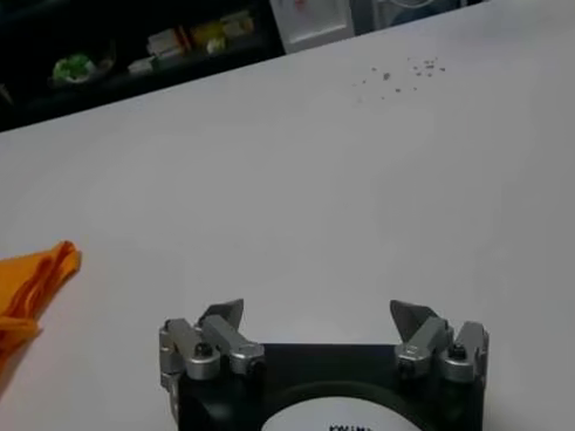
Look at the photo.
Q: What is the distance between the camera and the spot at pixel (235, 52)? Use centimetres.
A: 168.0
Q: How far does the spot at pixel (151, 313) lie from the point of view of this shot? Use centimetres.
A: 34.5
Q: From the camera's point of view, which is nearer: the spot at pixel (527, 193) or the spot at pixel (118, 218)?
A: spot at pixel (527, 193)
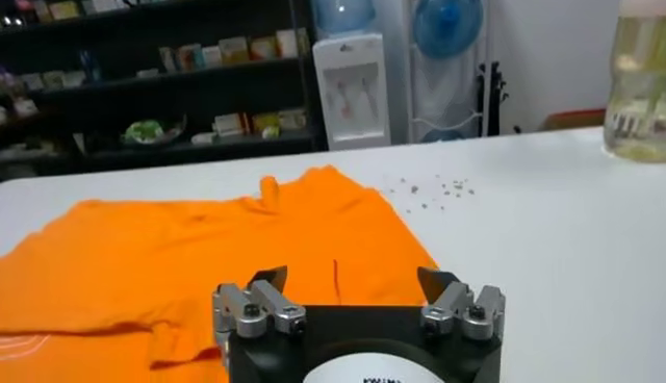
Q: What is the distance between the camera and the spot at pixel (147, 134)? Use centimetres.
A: 184.8
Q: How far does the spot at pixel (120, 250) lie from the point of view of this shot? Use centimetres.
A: 42.0
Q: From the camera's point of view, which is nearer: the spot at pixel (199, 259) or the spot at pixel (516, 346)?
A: spot at pixel (516, 346)
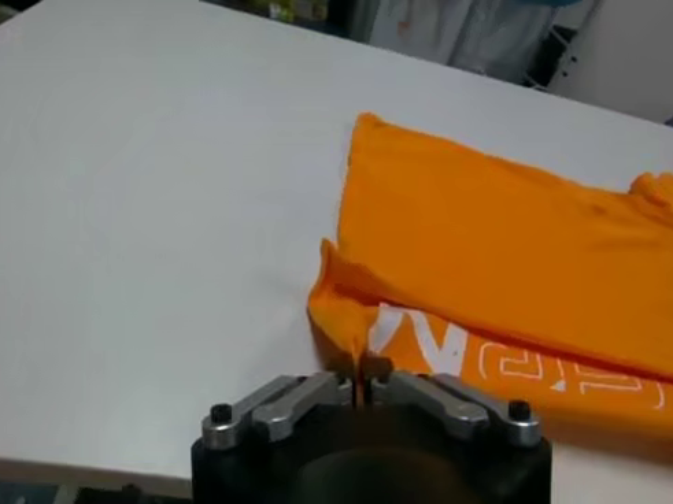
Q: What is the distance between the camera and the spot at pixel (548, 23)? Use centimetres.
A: 180.9
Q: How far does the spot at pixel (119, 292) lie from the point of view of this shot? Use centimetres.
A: 24.7
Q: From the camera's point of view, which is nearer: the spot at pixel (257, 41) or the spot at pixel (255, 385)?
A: spot at pixel (255, 385)
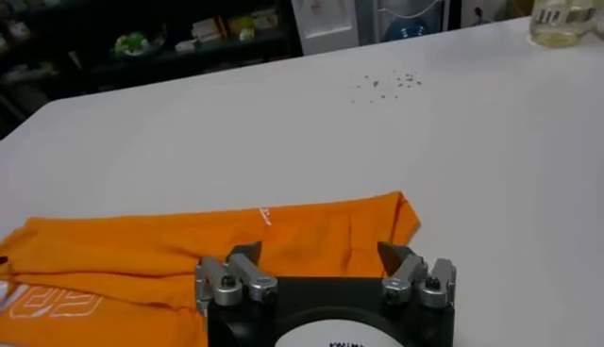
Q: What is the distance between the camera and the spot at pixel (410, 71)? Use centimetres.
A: 52.8
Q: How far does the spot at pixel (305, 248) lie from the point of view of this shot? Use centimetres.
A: 32.7
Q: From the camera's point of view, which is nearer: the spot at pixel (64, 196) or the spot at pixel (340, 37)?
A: spot at pixel (64, 196)
